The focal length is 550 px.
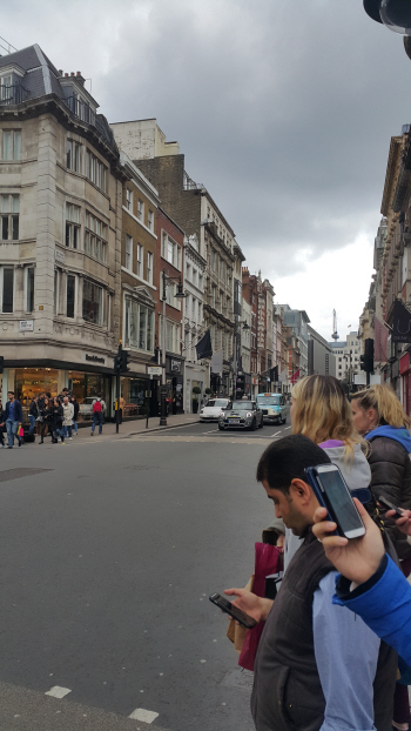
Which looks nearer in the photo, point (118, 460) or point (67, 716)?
point (67, 716)

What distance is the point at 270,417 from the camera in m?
33.8

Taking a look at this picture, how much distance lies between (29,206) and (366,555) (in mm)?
27489

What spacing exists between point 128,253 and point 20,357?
1217 centimetres

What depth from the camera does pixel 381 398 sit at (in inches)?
139

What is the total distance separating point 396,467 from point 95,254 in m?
28.3

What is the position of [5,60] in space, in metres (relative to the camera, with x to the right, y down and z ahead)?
(-10.63, -16.18, 29.08)

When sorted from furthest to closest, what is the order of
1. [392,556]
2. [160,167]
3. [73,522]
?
[160,167], [73,522], [392,556]

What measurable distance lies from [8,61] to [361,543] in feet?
112

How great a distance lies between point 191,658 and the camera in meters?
3.59

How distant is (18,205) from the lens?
26344 millimetres

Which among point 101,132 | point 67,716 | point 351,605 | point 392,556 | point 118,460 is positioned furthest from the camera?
point 101,132

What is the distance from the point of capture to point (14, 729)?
2785 mm

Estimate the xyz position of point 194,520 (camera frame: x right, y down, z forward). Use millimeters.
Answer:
(-152, 2111, 7488)

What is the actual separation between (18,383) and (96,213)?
10.1 m

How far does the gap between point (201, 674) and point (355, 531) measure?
2.85 metres

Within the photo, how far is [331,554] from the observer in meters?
1.09

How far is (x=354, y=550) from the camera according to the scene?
3.56 ft

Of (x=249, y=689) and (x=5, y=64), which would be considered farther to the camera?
(x=5, y=64)

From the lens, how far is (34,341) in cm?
2483

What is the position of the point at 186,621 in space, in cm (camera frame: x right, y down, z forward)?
(-15, 195, 418)

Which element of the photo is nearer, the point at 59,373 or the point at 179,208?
the point at 59,373

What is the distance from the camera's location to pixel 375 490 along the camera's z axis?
289cm
